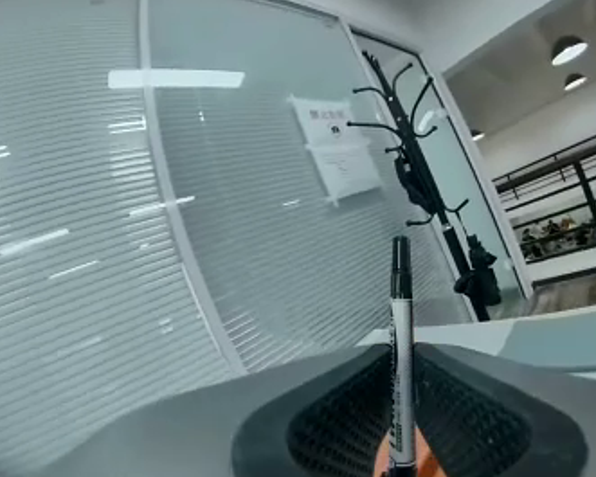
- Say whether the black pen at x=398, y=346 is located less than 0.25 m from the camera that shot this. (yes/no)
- Yes
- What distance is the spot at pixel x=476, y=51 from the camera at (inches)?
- 64.1 in.
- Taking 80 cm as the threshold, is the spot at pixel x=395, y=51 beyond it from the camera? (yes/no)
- Yes
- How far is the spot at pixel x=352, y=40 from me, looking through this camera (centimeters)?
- I'd say 138.4 cm.
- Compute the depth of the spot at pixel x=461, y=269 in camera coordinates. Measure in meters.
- The depth is 0.913 m.
